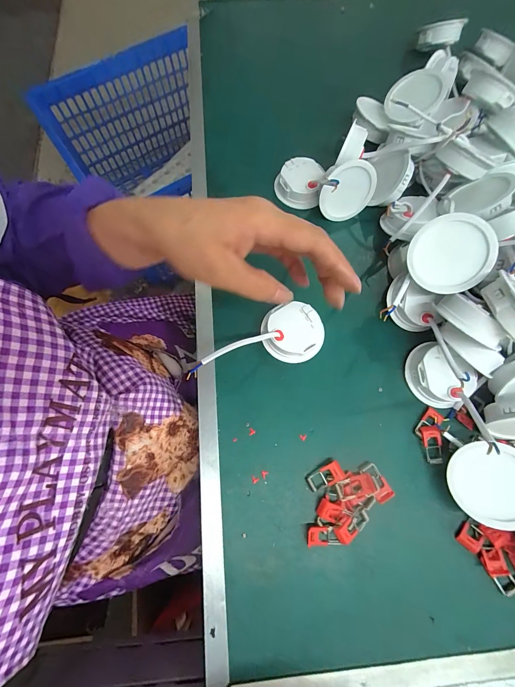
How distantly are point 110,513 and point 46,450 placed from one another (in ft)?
0.38

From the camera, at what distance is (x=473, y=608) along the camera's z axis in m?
0.27

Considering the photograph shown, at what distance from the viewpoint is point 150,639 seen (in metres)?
0.36

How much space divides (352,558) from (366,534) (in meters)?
0.03

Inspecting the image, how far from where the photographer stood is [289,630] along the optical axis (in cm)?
26.4

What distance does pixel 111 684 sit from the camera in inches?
11.70

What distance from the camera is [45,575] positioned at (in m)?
0.19

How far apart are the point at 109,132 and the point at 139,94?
18.0 centimetres

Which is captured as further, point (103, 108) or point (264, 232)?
point (103, 108)

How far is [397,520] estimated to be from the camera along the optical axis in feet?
0.95

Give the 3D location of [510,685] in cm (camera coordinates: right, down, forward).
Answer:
(21.8, 29.4, 25.3)

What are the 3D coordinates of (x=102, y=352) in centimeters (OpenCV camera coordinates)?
(-17.1, 1.0, 32.3)

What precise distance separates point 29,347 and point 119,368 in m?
0.12

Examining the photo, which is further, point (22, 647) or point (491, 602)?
point (491, 602)

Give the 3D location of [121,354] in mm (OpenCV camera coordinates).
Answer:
(-156, 13, 336)

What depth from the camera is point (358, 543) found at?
0.28 metres

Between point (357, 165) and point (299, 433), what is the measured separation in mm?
308

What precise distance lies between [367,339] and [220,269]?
0.725ft

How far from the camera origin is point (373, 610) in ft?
0.87

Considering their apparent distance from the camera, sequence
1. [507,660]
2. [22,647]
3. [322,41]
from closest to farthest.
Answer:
1. [22,647]
2. [507,660]
3. [322,41]

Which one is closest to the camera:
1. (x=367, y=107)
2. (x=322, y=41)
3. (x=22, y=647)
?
(x=22, y=647)

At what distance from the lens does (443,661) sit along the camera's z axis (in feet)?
0.84

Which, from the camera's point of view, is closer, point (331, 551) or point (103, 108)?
point (331, 551)
